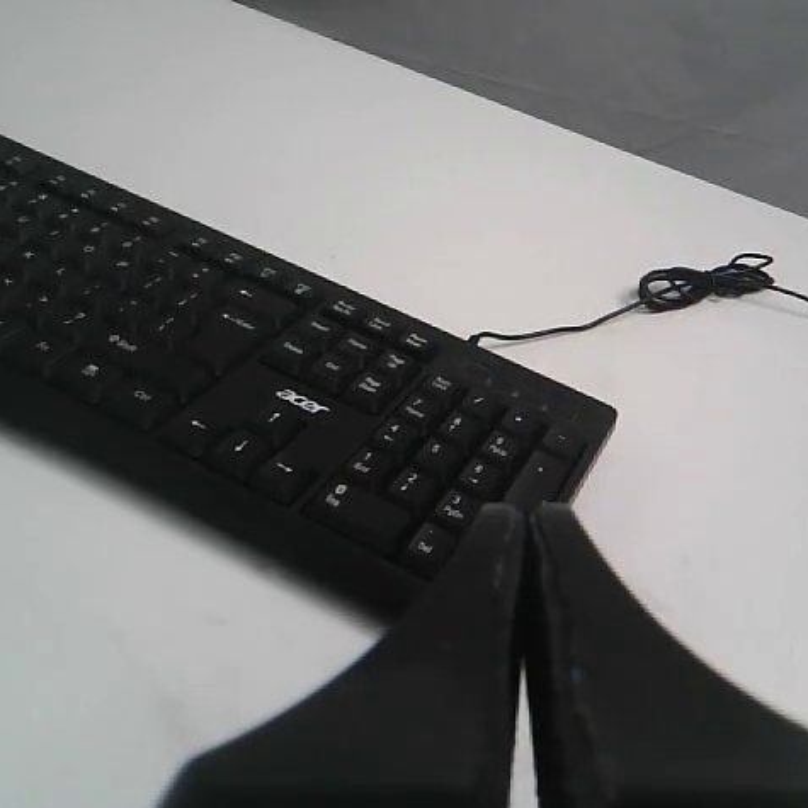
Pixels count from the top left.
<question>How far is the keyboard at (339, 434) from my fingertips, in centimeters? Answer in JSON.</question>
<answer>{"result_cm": 21.9}</answer>
